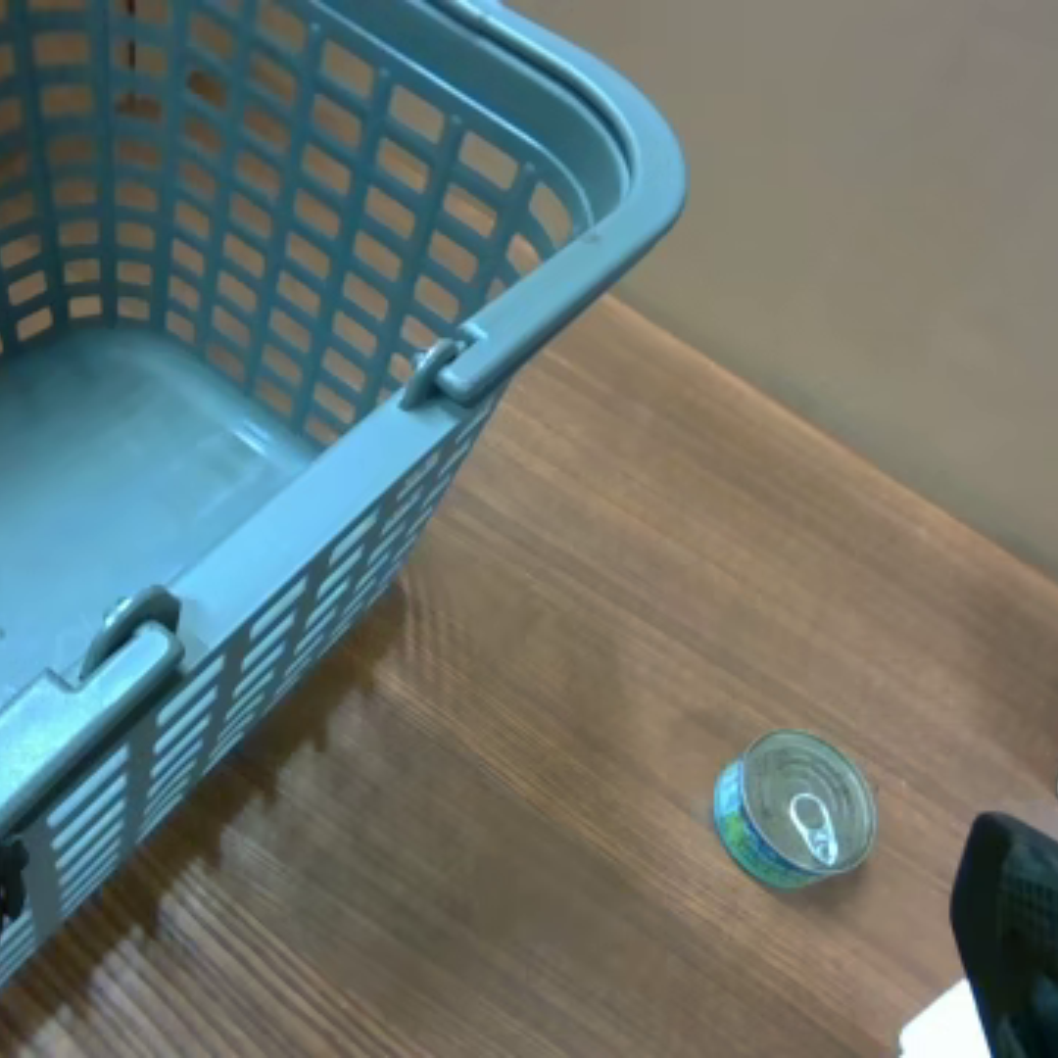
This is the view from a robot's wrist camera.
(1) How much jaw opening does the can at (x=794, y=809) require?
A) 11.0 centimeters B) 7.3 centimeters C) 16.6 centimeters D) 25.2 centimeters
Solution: B
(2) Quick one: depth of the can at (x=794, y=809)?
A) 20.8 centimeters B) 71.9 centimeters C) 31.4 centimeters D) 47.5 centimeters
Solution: D
